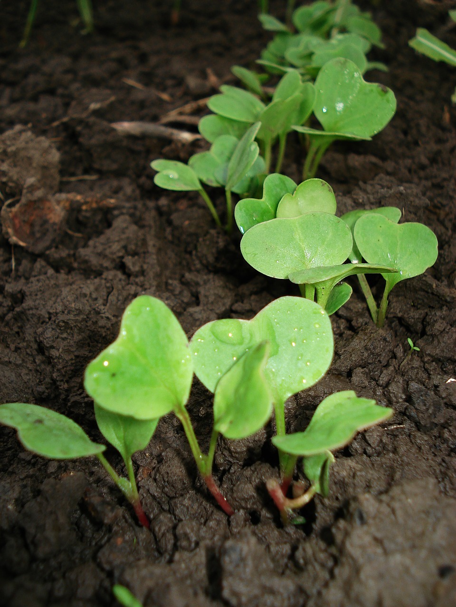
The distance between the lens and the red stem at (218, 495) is 10 cm.
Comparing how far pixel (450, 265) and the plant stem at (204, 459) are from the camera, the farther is pixel (450, 265).
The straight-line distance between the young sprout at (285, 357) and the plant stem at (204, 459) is 2 cm.
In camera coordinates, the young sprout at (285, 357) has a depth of 10 cm.
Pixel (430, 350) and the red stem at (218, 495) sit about 5 cm from each other.
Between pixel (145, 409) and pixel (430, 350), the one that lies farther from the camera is pixel (430, 350).
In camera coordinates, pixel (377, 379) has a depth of 12 cm.
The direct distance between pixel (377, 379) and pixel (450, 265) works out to 3 cm.
